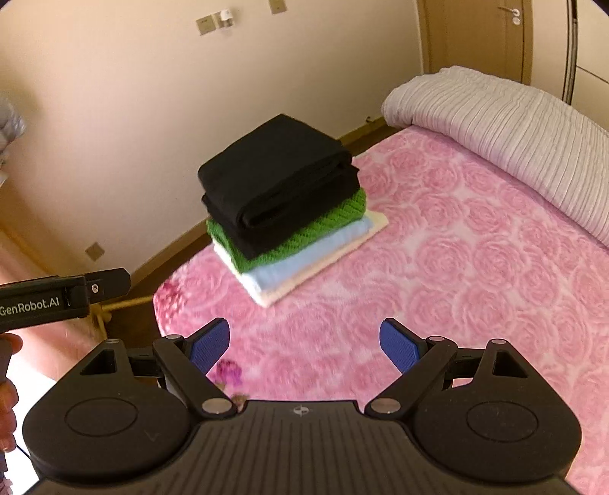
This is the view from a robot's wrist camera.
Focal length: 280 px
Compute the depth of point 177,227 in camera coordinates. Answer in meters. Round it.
1.39 m
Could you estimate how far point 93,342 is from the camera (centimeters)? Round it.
86 cm
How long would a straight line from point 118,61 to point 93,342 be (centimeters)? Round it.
112 cm
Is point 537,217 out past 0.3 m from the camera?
Yes
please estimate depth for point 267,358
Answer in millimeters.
443 mm
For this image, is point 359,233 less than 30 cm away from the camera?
No
